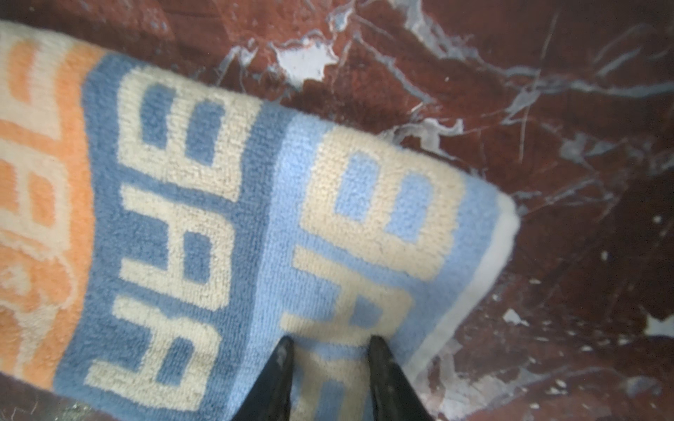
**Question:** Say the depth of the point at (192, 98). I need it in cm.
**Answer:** 7.0 cm.

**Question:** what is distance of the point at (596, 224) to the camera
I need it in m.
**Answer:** 0.082 m.

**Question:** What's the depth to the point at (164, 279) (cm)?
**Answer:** 8.9 cm.

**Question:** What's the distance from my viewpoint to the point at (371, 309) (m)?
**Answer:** 0.084 m.

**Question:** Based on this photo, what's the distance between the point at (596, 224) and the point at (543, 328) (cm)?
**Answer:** 4.0 cm.

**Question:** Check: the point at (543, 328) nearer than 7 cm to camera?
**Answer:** No.

